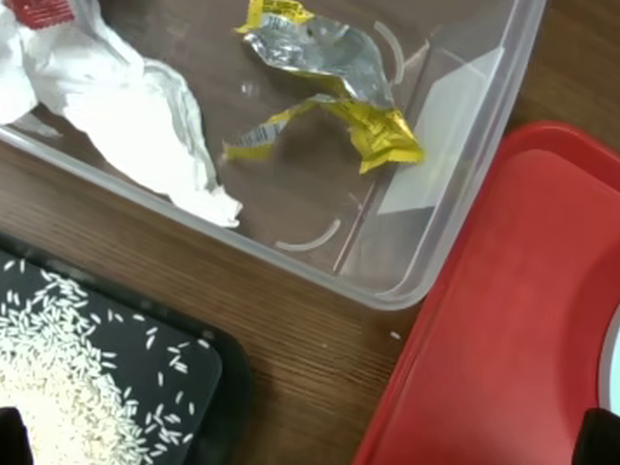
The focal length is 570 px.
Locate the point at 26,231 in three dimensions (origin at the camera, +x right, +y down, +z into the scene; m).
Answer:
(-0.141, 0.000, 0.278)

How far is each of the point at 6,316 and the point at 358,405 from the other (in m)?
0.19

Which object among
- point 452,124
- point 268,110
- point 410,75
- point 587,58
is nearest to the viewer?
point 452,124

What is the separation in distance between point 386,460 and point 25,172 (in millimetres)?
243

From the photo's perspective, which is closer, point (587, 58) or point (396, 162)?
point (396, 162)

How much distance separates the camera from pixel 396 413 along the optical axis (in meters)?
0.31

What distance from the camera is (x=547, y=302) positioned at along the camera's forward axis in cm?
34.0

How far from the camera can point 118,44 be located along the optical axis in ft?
0.93

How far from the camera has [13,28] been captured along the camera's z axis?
0.23 metres

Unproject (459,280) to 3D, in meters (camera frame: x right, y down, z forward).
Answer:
(0.087, 0.028, 0.328)

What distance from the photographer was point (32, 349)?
269mm

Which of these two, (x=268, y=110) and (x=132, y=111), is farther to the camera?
(x=268, y=110)

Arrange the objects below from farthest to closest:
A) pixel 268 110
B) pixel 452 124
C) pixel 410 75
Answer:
pixel 410 75 → pixel 268 110 → pixel 452 124

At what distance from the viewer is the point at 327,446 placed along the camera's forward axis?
0.994ft

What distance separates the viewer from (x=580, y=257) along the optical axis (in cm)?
34.8

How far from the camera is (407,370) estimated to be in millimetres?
312

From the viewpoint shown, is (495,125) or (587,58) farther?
(587,58)

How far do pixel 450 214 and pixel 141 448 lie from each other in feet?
0.62

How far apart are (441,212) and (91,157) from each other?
175mm

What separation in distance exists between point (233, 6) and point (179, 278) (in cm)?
15.3

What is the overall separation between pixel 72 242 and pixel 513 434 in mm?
268

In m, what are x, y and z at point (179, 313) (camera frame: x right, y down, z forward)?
(-0.067, 0.042, 0.290)

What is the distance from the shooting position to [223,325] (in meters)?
0.30
